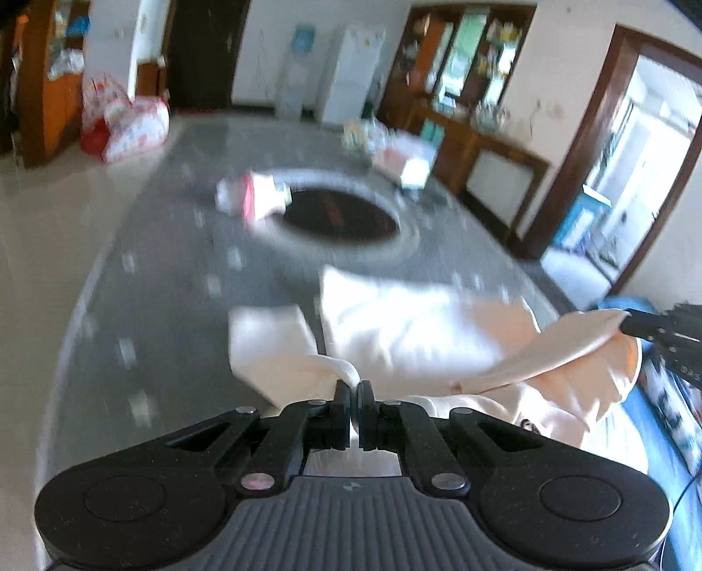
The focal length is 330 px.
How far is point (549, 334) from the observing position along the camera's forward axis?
9.84 inches

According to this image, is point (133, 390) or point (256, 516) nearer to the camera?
point (256, 516)

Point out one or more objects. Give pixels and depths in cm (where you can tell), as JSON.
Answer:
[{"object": "pale ring", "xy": [338, 213]}, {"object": "cream garment", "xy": [421, 334], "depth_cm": 36.1}, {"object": "grey table", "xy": [176, 264], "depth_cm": 34.7}]

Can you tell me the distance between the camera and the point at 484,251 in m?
0.584

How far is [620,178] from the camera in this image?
8.566 ft

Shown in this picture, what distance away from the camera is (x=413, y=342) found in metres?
0.348

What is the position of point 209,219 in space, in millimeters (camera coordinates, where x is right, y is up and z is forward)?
(-209, 130, 430)

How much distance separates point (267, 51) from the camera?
303.7 centimetres

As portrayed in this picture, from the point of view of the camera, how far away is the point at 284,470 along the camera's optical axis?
6.3 cm

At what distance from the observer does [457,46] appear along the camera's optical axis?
2857 millimetres

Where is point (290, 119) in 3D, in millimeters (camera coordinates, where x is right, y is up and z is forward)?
(-800, 2378, 3569)

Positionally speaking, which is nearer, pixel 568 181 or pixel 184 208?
pixel 184 208

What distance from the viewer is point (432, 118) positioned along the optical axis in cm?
186.3

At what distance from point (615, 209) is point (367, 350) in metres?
4.155

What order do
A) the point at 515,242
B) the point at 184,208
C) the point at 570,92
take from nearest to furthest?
the point at 184,208, the point at 570,92, the point at 515,242

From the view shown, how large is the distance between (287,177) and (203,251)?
30.1 centimetres

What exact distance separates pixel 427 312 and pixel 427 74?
421.0cm

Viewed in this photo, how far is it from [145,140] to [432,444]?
305.4 cm
